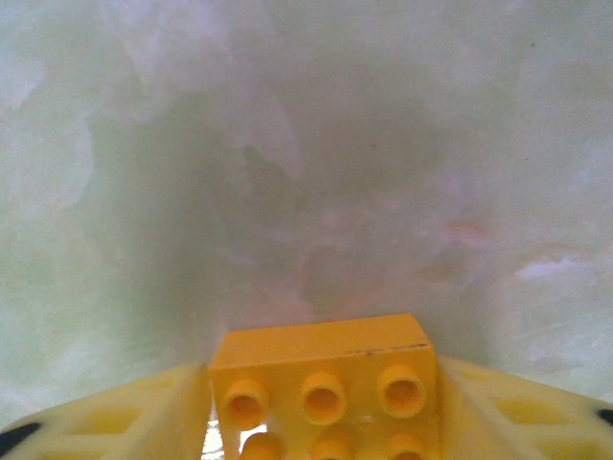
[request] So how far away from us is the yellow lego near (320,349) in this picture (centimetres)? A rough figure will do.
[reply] 8 cm.
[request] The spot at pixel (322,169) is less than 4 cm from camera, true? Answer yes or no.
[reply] No.
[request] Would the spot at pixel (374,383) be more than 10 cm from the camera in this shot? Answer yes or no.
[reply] No.
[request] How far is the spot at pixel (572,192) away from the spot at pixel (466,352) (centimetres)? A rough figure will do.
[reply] 5 cm.
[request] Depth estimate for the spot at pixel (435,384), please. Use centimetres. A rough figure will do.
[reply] 8 cm.
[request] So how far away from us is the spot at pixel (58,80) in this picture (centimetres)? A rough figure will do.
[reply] 9 cm.
